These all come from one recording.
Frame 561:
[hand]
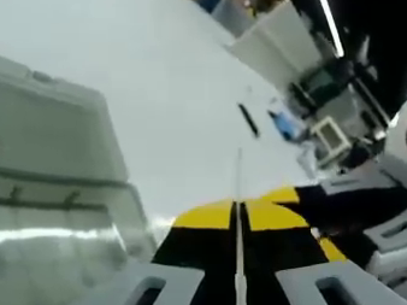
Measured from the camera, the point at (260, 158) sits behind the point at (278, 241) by 22.5 in.
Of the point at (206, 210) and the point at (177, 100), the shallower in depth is the point at (206, 210).
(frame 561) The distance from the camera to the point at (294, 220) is 3.5 in.
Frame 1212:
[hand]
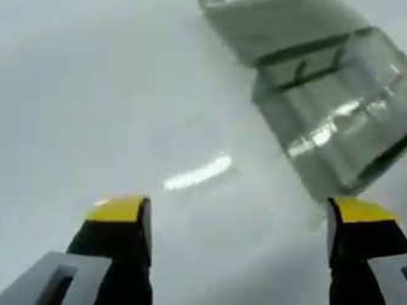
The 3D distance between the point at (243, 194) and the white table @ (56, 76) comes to 8.3 in.
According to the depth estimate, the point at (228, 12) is 9.2 in from the camera.
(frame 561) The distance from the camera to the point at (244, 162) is 22.2 in.
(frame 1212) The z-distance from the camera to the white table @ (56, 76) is 8.8 in.
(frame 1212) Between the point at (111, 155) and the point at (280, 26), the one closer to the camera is the point at (111, 155).
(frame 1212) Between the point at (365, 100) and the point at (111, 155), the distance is 9.6 in.
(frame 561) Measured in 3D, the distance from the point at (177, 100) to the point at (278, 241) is 17.0 in.
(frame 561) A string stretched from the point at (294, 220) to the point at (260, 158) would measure 22.5 in.
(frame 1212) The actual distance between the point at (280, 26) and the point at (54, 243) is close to 11.3 in.
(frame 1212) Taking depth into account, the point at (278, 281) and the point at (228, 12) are 9.8 in apart.
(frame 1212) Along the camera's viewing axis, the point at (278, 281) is 6.4 in out.
